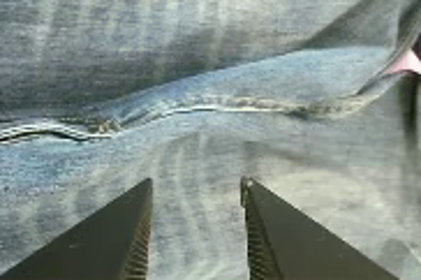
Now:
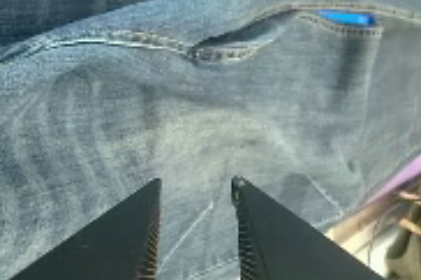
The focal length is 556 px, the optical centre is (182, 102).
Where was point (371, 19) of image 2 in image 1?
out of view
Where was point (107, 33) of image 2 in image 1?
[219, 99]
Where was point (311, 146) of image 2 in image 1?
[410, 212]
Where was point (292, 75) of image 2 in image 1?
[394, 137]
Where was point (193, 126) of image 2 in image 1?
[292, 185]
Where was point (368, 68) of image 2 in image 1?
out of view
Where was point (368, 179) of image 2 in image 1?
out of view
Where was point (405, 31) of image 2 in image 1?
out of view
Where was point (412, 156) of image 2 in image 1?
out of view
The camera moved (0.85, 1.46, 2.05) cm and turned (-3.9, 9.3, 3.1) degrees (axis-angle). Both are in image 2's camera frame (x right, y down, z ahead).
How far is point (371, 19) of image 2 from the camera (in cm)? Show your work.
Same point in image 1: out of view, so can't triangulate
Depth by eye ≈ 65.6 cm
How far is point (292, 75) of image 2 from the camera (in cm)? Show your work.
Same point in image 1: (394, 137)
Lens distortion: small
Corrected for the turn = (394, 137) rotated by (3.9, -9.3, -3.1) degrees = (296, 90)
Parallax in y = 90 - 75 = 15 px
Pixels from centre = 90 - 102 = -12 px
Depth = (focal length · move down - pixels from centre · move ahead) / parallax = (556 · 1.46 - (-12) · 2.05) / 15 = (811.76 - (-24.6)) / 15 = 836.36 / 15 = 55.8 cm
